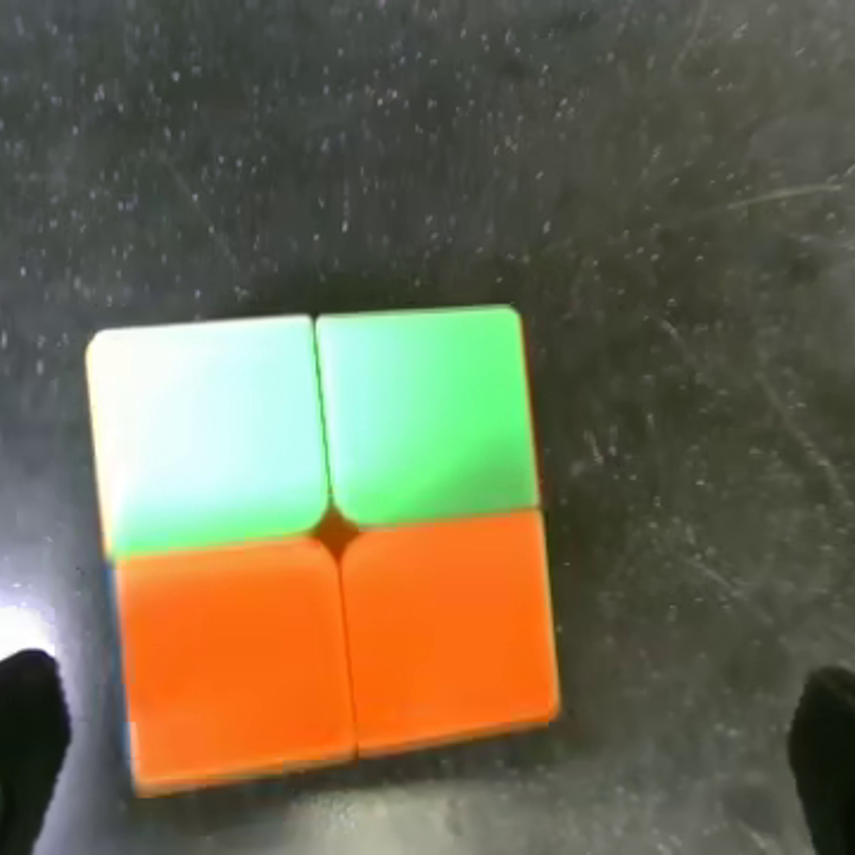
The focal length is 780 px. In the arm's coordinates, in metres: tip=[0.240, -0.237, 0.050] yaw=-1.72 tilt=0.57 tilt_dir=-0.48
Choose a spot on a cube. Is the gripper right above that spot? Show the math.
Cube: at (321, 545)
Going straight down, the gripper lands at: (433, 673)
Error right in the picture ≈ -0.015 m
Error up in the picture ≈ 0.017 m
Picture right, in the arm's axes = (cos(yaw), sin(yaw)) = (cos(-1.72), sin(-1.72)) = (-0.149, -0.989)
Picture up, in the arm's axes = (-sin(yaw), cos(yaw)) = (0.989, -0.149)
Move = error right × picture right + error up × picture up = -0.015 × (-0.149, -0.989) + 0.017 × (0.989, -0.149) = (0.019, 0.012) m
Goal = tip + move = (0.240, -0.237) + (0.019, 0.012) = (0.259, -0.225) m
Distance to move = √(0.019² + 0.012²) = 0.022 m
Lined up (within 0.02 m)? 0.022 ≥ 0.02, so no
